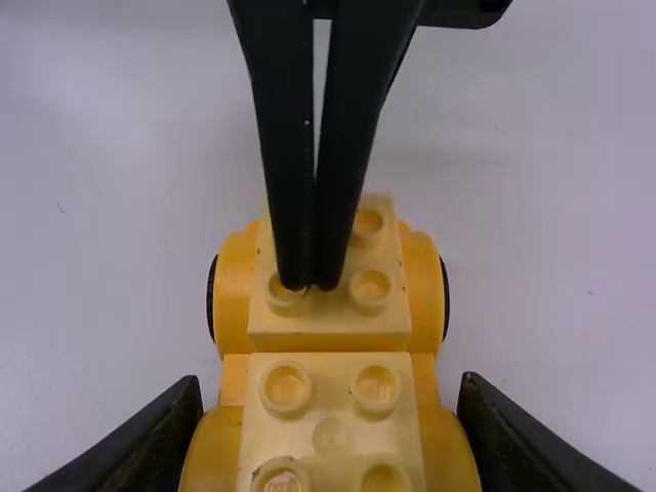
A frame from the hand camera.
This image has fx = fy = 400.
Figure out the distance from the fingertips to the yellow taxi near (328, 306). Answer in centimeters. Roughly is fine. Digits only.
3

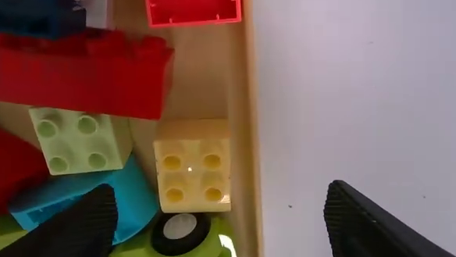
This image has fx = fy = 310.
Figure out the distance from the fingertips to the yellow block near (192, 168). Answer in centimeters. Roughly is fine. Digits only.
4

